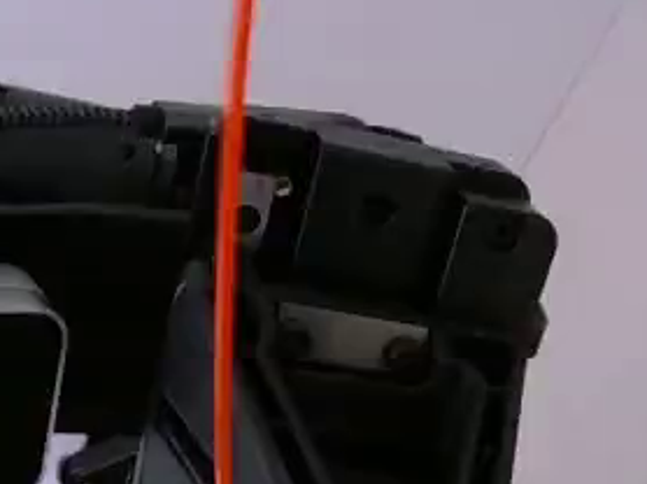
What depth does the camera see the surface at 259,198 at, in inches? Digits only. 6.8
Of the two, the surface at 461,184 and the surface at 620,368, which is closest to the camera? surface at 461,184
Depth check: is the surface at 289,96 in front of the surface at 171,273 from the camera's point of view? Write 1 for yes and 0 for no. 0
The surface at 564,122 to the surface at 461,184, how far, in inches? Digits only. 28.0
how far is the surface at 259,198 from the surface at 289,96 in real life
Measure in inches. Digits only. 25.7
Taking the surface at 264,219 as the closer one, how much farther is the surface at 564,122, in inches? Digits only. 26.6
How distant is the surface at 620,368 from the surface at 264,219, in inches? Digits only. 20.0
